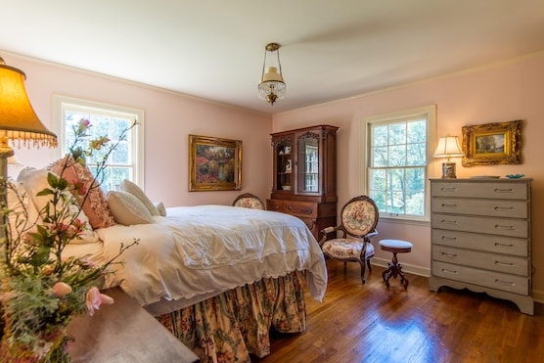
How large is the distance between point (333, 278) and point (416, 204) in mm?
1494

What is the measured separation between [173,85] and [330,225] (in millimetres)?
3091

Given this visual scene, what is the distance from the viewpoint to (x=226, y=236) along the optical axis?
1869mm

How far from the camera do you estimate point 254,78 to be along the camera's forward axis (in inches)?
139

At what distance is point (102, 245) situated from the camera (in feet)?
4.76

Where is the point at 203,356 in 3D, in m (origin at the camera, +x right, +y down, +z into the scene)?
(-0.44, 1.10, 1.78)

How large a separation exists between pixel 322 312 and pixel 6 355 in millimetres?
2472

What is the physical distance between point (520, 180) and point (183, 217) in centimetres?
307

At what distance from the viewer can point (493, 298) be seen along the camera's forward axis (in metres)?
3.02

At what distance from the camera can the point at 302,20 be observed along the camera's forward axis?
227cm

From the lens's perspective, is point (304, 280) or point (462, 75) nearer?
point (304, 280)

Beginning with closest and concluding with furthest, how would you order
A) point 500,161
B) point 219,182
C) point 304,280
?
point 304,280 → point 500,161 → point 219,182

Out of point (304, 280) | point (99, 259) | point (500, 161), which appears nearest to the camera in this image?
point (99, 259)

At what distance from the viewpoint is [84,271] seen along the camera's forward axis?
762mm

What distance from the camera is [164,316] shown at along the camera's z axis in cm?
165

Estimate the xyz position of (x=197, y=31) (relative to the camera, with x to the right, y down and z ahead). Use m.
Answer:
(-0.65, -1.30, 2.42)

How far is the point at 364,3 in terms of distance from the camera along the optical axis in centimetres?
206

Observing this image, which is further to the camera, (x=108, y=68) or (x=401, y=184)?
(x=401, y=184)

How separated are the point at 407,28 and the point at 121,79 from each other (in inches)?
128

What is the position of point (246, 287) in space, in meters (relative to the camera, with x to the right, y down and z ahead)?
(-0.19, 0.78, 2.07)

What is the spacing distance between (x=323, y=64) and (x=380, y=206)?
7.28 feet

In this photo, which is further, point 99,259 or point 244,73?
point 244,73

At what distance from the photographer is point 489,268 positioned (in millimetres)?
2858
